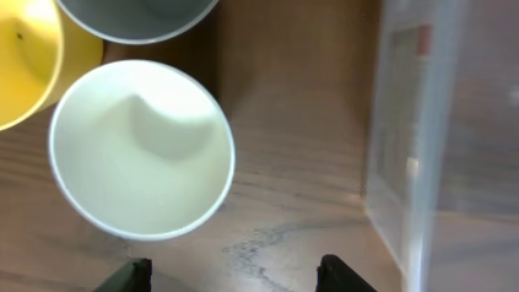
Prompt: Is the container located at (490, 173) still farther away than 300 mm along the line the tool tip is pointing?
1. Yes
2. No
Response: 2

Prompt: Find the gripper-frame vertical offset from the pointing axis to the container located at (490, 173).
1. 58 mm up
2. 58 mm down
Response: 2

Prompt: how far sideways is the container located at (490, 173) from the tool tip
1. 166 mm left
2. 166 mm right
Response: 2

